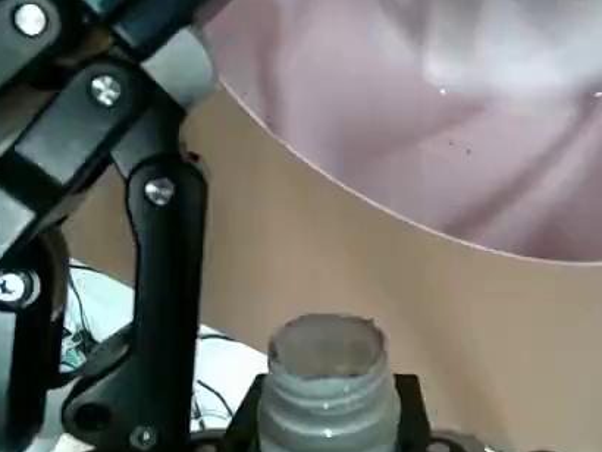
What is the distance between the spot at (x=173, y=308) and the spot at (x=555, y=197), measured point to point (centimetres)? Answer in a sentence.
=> Between the spot at (x=173, y=308) and the spot at (x=555, y=197), the distance is 15.2 centimetres.
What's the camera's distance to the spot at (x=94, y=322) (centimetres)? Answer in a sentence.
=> Seen from the camera, the spot at (x=94, y=322) lies at a depth of 106.9 centimetres.
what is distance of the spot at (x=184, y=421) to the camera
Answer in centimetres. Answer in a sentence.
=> From the viewpoint of this photo, the spot at (x=184, y=421) is 12.7 centimetres away.
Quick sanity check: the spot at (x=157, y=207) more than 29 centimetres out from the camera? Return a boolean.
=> false
